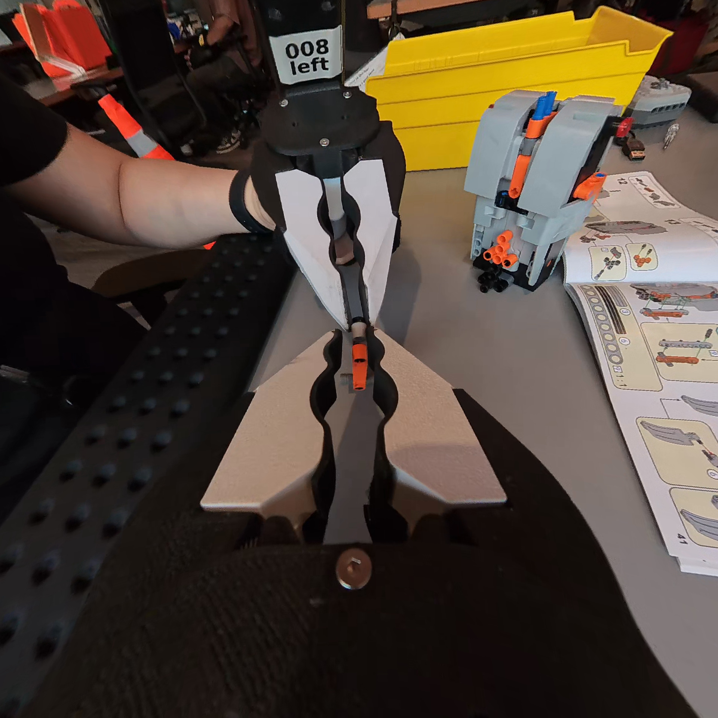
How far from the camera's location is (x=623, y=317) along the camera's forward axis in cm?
20.2

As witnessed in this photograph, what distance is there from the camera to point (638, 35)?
0.311 meters

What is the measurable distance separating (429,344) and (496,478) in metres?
0.160

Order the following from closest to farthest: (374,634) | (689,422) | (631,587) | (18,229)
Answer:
1. (374,634)
2. (631,587)
3. (689,422)
4. (18,229)

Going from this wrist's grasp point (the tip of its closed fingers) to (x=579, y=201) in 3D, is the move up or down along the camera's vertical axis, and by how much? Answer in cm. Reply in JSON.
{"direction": "up", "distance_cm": 8.2}

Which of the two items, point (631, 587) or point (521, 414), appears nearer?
point (631, 587)

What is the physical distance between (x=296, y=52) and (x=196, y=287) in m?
0.184

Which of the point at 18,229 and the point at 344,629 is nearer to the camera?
the point at 344,629

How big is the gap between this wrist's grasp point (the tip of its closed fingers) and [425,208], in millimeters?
259

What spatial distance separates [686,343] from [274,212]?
0.262 meters

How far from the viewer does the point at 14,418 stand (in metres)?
0.198

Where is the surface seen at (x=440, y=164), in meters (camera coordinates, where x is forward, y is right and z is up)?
(0.390, 0.106, 0.252)

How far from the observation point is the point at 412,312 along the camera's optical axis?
24.5 cm

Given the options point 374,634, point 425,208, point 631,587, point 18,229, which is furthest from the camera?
point 425,208

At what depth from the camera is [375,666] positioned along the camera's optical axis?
0.041 meters

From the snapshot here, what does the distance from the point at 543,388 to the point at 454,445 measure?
14.4 centimetres

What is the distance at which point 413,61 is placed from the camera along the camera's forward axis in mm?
455

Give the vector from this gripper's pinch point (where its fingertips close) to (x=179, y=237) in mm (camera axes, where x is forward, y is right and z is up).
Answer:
(186, -200, 124)

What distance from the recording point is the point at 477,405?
0.090 metres

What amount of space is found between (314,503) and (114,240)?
42.4 cm

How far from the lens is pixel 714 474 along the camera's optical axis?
14.7cm

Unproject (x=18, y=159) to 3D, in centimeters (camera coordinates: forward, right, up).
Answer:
(26.0, -29.4, 17.2)

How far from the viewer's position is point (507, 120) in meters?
0.170

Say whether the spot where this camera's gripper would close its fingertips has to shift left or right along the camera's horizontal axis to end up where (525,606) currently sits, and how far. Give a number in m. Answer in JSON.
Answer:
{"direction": "right", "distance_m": 0.027}

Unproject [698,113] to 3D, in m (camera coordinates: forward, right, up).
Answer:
(0.396, 0.446, 0.322)

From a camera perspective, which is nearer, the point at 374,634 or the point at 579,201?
the point at 374,634

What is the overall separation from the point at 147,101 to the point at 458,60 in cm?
213.0
